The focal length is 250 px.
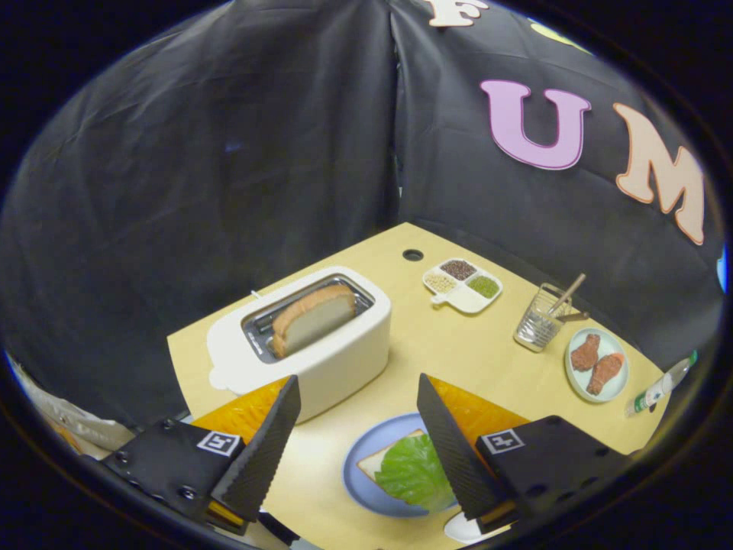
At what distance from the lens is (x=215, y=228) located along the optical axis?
601 mm

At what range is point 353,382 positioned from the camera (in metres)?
0.309

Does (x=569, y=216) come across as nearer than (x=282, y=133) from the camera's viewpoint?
Yes

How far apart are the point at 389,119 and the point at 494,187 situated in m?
0.454

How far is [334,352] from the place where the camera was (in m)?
0.233

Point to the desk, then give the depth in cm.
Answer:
[436, 347], 41.6 cm

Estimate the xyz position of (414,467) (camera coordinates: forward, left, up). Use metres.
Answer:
(0.211, -0.060, -0.267)

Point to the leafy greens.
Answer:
[411,472]

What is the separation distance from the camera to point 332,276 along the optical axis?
327mm

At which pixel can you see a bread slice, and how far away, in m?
(379, 461), 0.224 m

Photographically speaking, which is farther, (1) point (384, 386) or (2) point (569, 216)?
(2) point (569, 216)

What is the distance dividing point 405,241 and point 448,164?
342 millimetres

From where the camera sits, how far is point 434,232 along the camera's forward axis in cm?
89.7

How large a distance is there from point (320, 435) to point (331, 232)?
0.756 m

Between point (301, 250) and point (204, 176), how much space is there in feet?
1.450

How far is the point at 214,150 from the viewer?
0.492 meters

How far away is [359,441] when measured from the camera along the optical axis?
248mm

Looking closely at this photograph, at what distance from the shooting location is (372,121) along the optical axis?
71.1 cm

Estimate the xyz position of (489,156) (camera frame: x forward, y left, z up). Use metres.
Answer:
(0.601, -0.364, 0.409)

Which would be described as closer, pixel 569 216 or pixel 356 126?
pixel 569 216
